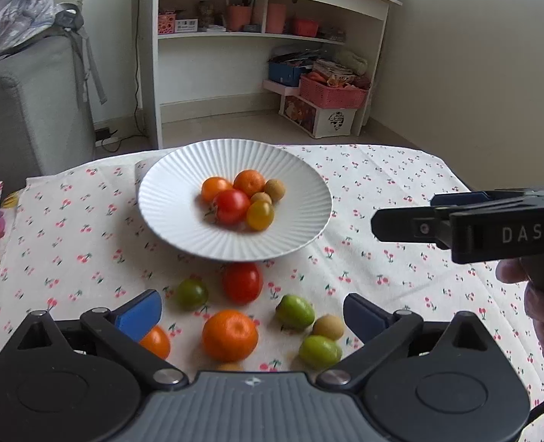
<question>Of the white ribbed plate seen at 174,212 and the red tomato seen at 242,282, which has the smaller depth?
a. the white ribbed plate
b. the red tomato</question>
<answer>b. the red tomato</answer>
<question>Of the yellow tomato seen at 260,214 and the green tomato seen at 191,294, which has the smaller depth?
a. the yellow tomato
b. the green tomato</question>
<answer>b. the green tomato</answer>
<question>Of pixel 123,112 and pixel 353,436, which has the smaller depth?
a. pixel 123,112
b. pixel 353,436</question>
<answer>b. pixel 353,436</answer>
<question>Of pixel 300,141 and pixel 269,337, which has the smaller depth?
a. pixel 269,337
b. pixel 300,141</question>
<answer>a. pixel 269,337</answer>
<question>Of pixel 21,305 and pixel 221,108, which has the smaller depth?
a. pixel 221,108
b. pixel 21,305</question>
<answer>b. pixel 21,305</answer>
